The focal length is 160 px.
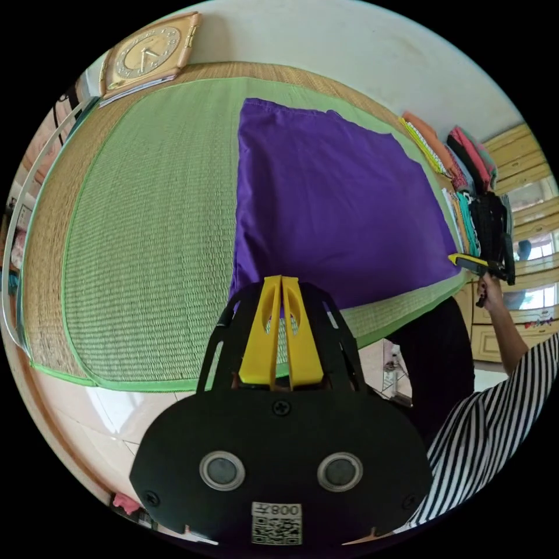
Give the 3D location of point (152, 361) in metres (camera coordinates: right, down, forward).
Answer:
(-0.147, 0.088, 0.138)

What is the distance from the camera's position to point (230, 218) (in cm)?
18.6

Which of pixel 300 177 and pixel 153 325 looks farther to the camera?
pixel 300 177

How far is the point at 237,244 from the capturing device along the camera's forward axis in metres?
0.18

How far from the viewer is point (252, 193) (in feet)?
0.60

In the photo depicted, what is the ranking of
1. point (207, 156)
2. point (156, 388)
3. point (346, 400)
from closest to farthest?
1. point (346, 400)
2. point (156, 388)
3. point (207, 156)

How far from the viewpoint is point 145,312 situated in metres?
0.14

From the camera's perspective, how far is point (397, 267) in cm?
23.8

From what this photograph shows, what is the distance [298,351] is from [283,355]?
0.400 ft

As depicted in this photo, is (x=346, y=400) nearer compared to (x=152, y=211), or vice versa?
(x=346, y=400)

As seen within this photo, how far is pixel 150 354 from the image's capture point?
13.9 centimetres

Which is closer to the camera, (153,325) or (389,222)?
(153,325)

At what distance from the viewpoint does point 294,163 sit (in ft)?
0.68

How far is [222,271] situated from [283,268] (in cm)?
7.0

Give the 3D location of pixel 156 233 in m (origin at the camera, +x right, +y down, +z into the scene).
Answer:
(-0.151, -0.061, 0.157)

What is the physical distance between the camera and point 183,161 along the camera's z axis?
0.17 metres

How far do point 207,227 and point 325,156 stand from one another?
22.8 centimetres

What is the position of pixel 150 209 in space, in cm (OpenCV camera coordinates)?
(-16.8, -9.6, 15.6)

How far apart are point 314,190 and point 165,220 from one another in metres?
0.20

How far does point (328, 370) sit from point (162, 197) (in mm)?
252

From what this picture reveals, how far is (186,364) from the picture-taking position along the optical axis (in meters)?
0.15

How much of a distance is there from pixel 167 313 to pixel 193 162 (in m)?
0.21

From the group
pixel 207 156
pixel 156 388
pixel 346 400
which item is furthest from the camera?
pixel 207 156
